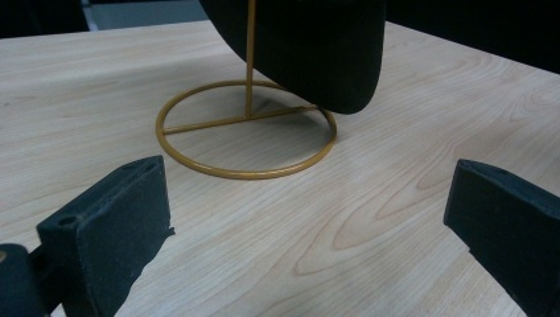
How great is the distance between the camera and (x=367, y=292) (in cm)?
14.6

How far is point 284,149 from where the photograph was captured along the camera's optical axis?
234mm

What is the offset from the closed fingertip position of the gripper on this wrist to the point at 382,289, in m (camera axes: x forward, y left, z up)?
(0.034, -0.043, -0.060)

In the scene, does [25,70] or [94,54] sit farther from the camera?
[94,54]

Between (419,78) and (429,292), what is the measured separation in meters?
0.314

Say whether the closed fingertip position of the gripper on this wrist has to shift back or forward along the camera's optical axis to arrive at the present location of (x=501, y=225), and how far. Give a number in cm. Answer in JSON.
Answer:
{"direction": "back", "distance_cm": 4.1}

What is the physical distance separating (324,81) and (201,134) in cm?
11.0

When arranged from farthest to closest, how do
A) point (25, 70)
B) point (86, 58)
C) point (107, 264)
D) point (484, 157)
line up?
point (86, 58)
point (25, 70)
point (484, 157)
point (107, 264)

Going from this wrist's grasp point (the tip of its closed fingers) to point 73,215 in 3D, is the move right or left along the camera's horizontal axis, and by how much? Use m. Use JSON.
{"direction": "left", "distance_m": 0.050}

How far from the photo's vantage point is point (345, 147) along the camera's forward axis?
244 mm

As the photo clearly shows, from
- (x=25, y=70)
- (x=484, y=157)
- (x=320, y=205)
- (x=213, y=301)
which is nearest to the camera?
(x=213, y=301)

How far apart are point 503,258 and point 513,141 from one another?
26.3 centimetres

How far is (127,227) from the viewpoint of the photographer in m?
0.067

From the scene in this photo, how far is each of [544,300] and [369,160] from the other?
17.3 centimetres

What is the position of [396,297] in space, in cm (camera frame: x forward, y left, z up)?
(14.5, -5.9, -7.1)

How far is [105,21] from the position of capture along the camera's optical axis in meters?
1.434

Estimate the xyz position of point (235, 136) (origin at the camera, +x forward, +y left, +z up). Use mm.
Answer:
(244, 38, 19)

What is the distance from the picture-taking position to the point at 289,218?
0.589ft

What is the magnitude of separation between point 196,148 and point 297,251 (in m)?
0.118

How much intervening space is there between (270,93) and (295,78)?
8.4 cm

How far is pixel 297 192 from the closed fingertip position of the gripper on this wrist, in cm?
8.6

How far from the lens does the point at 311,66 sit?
0.208 m

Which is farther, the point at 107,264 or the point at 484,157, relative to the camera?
the point at 484,157

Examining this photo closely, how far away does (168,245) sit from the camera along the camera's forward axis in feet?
0.520

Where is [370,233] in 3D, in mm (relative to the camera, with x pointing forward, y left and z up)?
(175, -55, -45)

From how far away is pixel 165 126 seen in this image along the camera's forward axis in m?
0.248
